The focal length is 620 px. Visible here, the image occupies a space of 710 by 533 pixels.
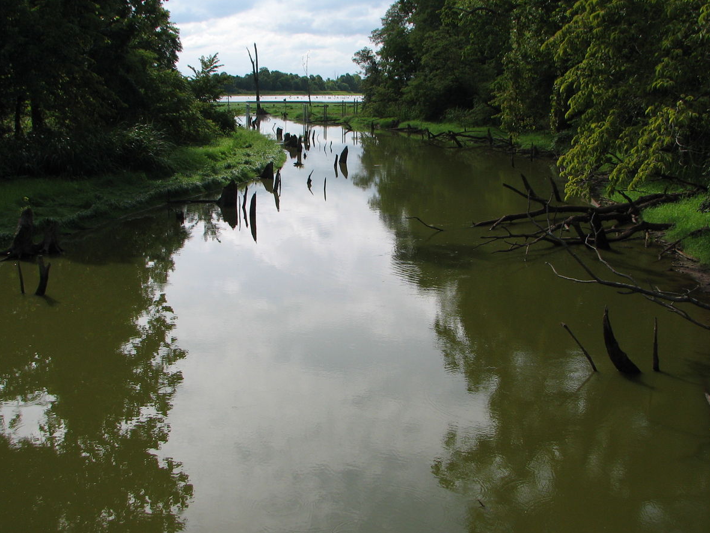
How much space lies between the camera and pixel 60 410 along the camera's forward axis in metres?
6.07

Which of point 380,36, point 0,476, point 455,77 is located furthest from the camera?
point 380,36

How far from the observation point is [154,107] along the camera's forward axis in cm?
2237

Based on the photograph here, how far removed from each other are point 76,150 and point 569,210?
40.0 ft

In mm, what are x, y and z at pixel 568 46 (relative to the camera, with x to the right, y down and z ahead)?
(2880, -2977, 8468)

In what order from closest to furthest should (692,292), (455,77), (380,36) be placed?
1. (692,292)
2. (455,77)
3. (380,36)

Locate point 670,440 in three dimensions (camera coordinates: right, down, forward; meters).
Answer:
(2.77, 1.53, 5.52)

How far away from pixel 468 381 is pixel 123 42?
18.3 m

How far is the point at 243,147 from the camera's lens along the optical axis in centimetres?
2785

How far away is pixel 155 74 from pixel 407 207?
12.4m

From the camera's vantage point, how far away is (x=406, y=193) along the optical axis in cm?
1901

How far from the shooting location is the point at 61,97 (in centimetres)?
1646

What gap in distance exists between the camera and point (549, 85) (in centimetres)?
2050

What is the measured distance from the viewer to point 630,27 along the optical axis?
7493mm

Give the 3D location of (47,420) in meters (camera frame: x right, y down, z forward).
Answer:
(-2.94, 1.47, 5.87)

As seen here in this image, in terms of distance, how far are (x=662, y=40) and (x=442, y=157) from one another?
21478mm

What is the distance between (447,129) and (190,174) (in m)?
21.9

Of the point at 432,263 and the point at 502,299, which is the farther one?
the point at 432,263

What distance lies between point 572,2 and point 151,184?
11595mm

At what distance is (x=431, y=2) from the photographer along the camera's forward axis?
44.5 m

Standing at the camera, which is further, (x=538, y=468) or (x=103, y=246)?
(x=103, y=246)

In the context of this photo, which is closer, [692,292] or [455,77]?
[692,292]

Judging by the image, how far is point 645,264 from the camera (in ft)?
33.9
